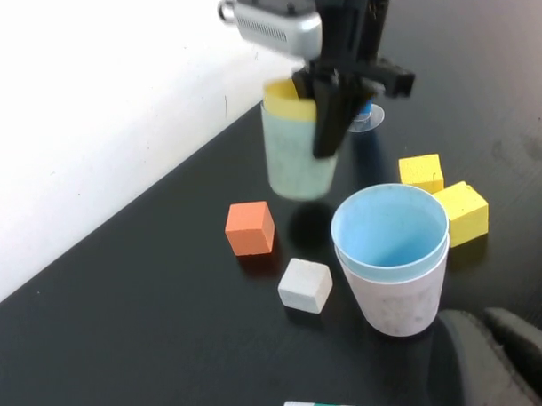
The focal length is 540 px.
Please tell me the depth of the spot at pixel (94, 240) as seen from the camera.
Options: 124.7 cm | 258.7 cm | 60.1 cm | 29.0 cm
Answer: 60.1 cm
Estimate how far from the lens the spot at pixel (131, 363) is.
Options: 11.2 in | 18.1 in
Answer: 18.1 in
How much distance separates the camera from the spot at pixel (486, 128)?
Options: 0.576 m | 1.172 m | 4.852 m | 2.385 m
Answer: 0.576 m
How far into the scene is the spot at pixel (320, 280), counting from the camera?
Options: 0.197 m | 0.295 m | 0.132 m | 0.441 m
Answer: 0.441 m
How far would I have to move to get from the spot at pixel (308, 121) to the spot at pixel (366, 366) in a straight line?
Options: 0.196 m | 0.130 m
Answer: 0.196 m
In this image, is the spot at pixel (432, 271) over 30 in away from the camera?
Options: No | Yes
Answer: No
